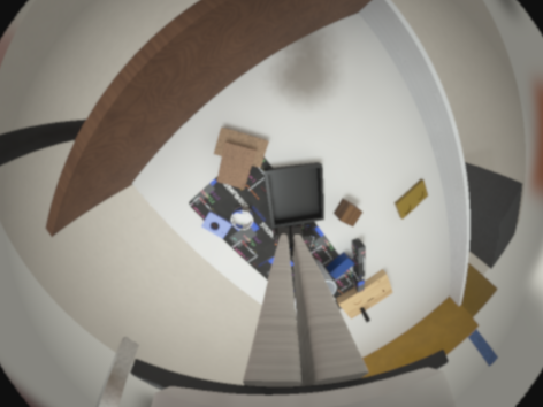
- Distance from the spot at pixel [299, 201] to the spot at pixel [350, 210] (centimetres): 13 cm
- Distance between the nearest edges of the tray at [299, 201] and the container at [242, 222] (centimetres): 4 cm
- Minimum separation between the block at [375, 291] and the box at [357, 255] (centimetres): 2 cm
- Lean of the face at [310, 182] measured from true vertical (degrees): 90 deg
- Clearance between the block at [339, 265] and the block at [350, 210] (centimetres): 11 cm
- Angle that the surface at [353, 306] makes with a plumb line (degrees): 88 deg
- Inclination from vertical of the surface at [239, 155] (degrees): 68 deg
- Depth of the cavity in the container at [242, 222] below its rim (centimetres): 2 cm
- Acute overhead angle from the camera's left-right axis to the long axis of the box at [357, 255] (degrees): 75 deg
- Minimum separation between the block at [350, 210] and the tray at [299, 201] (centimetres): 3 cm
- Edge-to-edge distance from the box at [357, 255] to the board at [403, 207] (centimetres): 15 cm
